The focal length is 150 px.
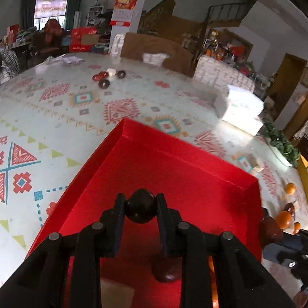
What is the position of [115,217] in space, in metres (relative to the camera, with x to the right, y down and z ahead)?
(-0.023, 0.039, 0.082)

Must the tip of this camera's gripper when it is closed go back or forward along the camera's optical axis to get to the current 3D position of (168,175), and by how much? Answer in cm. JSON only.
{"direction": "forward", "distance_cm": 5.6}

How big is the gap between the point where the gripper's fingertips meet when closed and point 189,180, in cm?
8.3

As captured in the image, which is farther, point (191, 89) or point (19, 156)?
point (191, 89)

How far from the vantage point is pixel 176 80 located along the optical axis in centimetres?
46.5

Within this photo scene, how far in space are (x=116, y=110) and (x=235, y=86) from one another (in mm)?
309

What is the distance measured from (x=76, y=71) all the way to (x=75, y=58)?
0.665 feet

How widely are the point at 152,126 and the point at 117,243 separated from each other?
0.671 ft

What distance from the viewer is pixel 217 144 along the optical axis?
26.8 cm

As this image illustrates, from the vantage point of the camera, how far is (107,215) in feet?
0.27

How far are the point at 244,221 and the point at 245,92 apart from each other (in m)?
0.32

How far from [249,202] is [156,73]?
1.523 feet

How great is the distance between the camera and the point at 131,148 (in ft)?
0.65

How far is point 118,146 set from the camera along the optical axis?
193mm

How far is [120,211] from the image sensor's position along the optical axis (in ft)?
0.29

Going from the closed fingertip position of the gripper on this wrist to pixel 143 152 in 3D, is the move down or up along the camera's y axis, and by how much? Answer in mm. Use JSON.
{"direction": "up", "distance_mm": 42}

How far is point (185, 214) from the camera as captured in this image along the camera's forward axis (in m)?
0.15

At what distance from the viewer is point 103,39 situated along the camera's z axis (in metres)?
1.75

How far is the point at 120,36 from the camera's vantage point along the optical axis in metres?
0.61

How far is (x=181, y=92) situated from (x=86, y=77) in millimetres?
269

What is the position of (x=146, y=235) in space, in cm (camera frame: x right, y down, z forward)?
(-0.6, 8.1, 12.9)

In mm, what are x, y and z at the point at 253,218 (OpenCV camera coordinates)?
(143, 88, 155)

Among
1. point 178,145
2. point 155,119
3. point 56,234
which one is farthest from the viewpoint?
point 155,119

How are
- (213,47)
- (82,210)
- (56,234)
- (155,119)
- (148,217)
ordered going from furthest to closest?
1. (213,47)
2. (155,119)
3. (82,210)
4. (148,217)
5. (56,234)

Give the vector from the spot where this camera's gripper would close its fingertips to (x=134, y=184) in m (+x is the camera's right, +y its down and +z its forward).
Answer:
(-0.010, -0.005, 0.034)

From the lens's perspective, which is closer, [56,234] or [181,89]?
[56,234]
